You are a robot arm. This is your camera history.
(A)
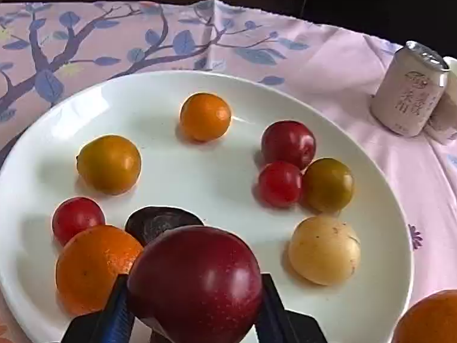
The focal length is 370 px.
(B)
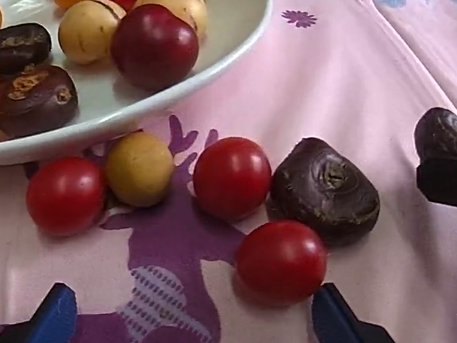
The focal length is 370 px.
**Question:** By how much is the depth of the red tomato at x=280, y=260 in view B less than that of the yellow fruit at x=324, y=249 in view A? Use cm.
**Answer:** 8.0 cm

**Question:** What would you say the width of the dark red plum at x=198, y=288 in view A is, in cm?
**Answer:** roughly 3.8 cm

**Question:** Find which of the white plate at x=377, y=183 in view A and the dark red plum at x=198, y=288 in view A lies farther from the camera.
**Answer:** the white plate

